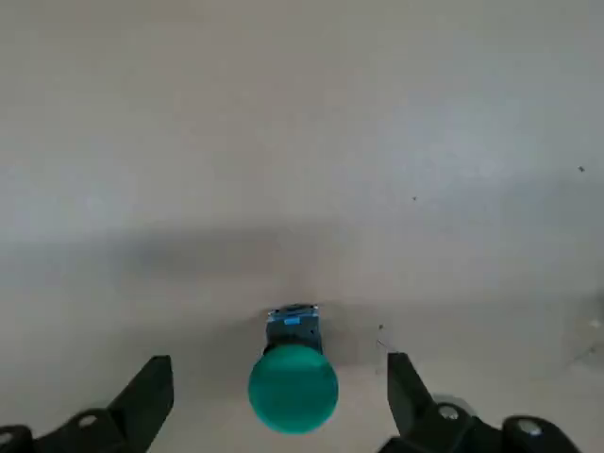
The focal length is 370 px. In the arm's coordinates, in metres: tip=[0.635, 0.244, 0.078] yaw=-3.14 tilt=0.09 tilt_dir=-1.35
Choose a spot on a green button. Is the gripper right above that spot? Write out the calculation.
Green button: pixel (293, 389)
Going straight down, the gripper lands at: (283, 356)
Gap right in the image ≈ 0.004 m
Gap up in the image ≈ -0.012 m
Image right, in the arm's axes = (cos(yaw), sin(yaw)) = (cos(-3.14), sin(-3.14)) = (-1.000, -0.002)
Image up, in the arm's axes = (-sin(yaw), cos(yaw)) = (0.002, -1.000)
Move = gap right * image right + gap up * image up = 0.004 * (-1.000, -0.002) + (-0.012) * (0.002, -1.000) = (-0.004, 0.012) m
Goal = tip + move = (0.635, 0.244) + (-0.004, 0.012) = (0.631, 0.256) m
Distance to move = sqrt((-0.004)^2 + 0.012^2) = 0.013 m
Lined up (within 0.02 m)? 0.013 < 0.02, so yes
